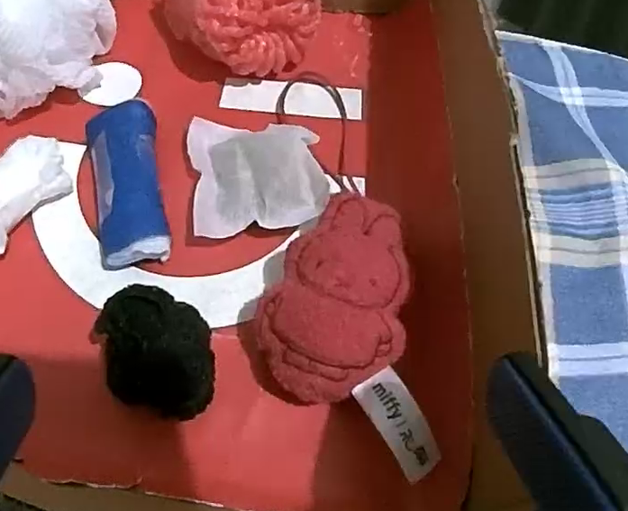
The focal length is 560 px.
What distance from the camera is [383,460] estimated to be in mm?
163

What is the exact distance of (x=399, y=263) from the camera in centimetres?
17.4

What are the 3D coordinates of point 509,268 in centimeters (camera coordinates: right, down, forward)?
(4.9, 0.4, 13.3)

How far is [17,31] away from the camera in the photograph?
0.616 ft

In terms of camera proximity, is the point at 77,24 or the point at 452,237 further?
the point at 77,24

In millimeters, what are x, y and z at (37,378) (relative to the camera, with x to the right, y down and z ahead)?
(-91, 43, 165)

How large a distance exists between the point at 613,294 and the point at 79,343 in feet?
0.670

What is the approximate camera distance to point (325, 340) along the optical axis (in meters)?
0.157

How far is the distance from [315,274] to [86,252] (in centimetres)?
8.8

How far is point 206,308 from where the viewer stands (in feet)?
0.614

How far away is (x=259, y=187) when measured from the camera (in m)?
0.202

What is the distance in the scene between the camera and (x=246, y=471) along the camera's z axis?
15.9 cm

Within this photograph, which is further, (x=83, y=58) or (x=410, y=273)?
(x=83, y=58)

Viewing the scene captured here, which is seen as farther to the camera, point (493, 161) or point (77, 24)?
point (77, 24)

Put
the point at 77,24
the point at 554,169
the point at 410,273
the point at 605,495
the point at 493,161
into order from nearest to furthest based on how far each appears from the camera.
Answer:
the point at 605,495
the point at 493,161
the point at 410,273
the point at 77,24
the point at 554,169

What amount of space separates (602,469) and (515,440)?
2.5 centimetres

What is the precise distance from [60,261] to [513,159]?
15.7cm

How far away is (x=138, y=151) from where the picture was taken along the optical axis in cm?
19.9

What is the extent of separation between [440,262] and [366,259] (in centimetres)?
2.8

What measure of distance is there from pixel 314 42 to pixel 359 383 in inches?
7.11

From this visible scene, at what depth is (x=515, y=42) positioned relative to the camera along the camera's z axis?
0.939 ft

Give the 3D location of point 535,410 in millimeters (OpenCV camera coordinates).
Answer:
(40, 28, 91)

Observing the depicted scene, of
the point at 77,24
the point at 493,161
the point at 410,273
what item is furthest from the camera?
the point at 77,24
